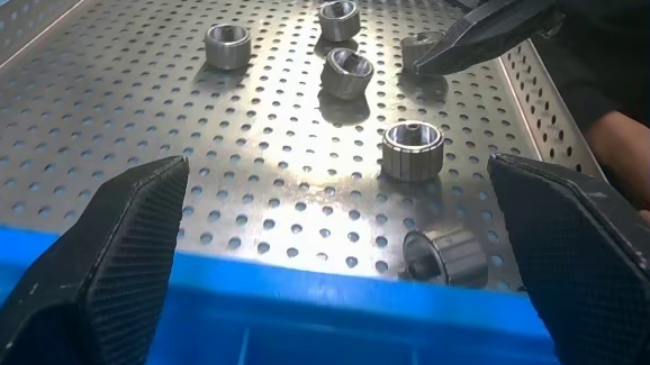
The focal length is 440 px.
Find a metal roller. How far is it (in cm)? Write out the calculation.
Position in the image: (414, 144)
Edges: (382, 151), (442, 151)
Apparent size = 442 - 382 = 60 px
True size: about 3.5 cm
Depth = focal length * true size / apparent size = 440 * 3.5 / 60 = 25.7 cm
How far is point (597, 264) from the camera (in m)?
0.066
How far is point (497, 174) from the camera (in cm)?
9.9
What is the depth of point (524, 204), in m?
0.088
